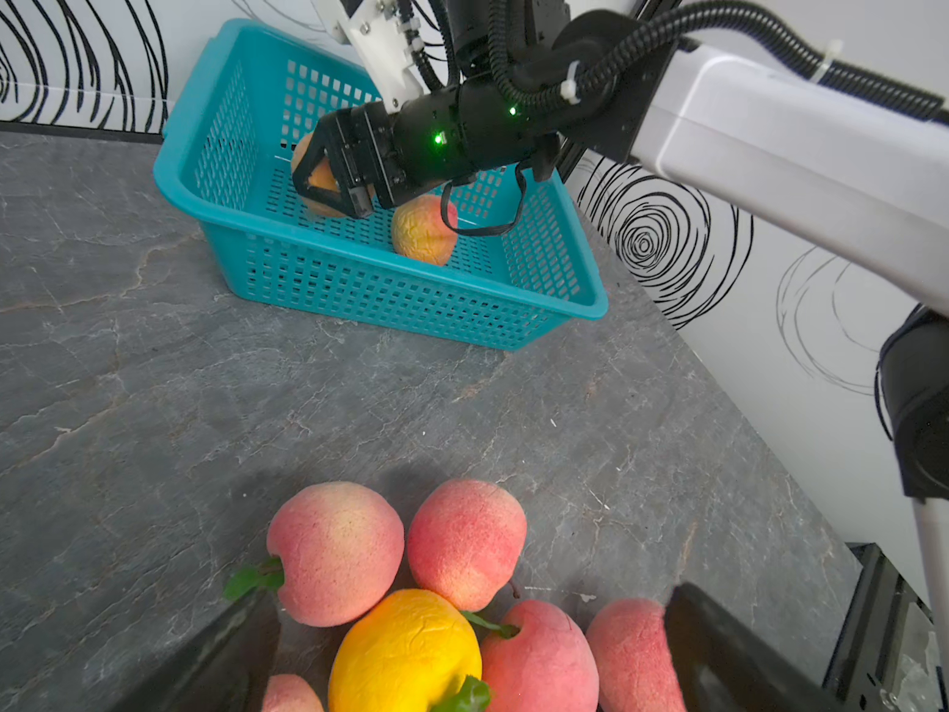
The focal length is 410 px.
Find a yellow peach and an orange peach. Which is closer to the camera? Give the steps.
Yellow peach: pixel (404, 660), depth ≈ 19.9 cm
Orange peach: pixel (322, 184), depth ≈ 34.1 cm
Compare the depths: 19.9 < 34.1
Answer: yellow peach
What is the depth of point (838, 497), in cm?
57.6
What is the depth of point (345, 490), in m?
0.24
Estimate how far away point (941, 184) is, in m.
0.17
